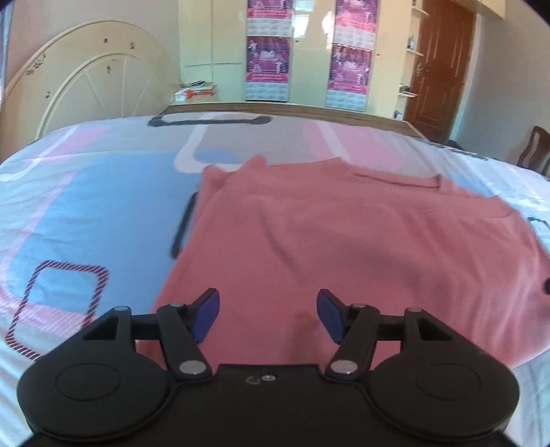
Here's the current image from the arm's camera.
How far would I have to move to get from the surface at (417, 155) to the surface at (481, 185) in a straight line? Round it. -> 6 inches.
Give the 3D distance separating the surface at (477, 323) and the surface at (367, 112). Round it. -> 99 inches.
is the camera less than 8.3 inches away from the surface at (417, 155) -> No.
